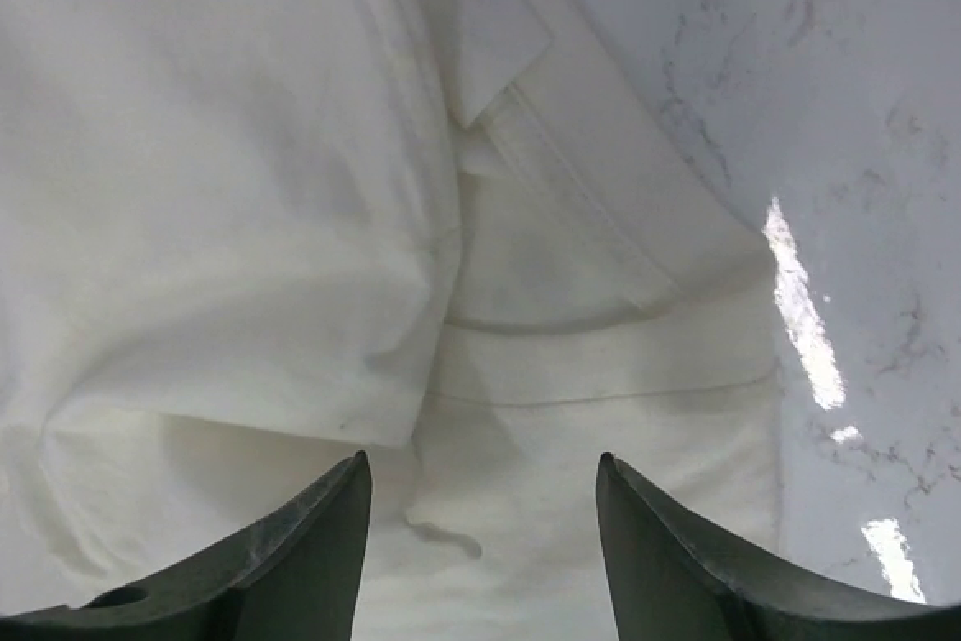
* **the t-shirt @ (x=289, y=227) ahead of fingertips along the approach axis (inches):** 2.5
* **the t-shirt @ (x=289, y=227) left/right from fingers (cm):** left: 5.2
